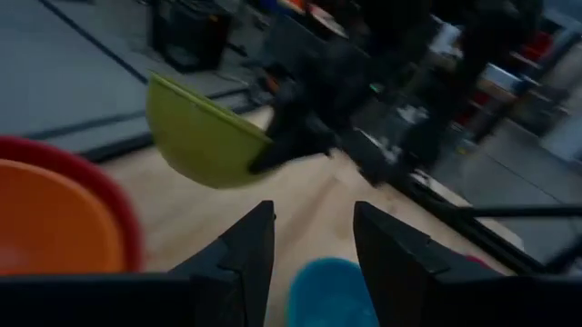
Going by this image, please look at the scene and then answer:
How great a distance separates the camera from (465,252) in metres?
0.61

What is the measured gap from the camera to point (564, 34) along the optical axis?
9.662 ft

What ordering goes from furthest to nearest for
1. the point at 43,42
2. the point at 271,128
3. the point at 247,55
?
the point at 247,55, the point at 43,42, the point at 271,128

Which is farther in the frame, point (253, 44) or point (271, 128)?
point (253, 44)

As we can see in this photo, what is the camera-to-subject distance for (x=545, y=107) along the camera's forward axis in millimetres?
4143

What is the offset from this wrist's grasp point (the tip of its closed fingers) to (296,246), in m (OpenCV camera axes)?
(-0.006, 0.102, 0.336)

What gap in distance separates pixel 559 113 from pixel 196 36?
4.80m

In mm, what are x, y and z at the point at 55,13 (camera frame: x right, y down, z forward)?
(-2027, -1312, 2492)

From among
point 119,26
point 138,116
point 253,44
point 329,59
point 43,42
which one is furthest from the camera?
point 253,44

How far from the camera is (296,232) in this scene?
0.47 metres

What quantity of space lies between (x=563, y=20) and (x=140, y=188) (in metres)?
4.72

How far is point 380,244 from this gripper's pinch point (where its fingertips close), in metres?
0.03

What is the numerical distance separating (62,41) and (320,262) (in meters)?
2.77

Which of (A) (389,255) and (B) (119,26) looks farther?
(B) (119,26)

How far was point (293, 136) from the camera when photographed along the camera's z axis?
0.26 meters

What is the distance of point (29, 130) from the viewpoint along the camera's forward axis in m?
1.48

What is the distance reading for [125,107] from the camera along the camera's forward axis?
191.0 cm

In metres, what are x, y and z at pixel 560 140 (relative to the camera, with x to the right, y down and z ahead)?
(3.746, -0.366, 4.075)

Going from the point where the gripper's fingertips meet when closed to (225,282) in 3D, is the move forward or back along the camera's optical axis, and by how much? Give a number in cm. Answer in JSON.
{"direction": "back", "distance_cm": 5.6}

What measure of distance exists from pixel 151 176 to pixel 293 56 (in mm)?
314

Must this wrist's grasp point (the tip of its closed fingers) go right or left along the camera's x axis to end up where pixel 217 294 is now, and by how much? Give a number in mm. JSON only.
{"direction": "left", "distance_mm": 21}

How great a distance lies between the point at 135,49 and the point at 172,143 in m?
2.79

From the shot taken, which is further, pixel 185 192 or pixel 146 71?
pixel 146 71

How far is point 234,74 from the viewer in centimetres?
292.7

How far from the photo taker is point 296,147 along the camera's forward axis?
26.9cm

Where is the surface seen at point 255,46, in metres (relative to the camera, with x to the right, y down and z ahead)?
(-0.474, -1.533, 3.757)

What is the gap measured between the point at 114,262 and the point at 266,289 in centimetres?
20.1
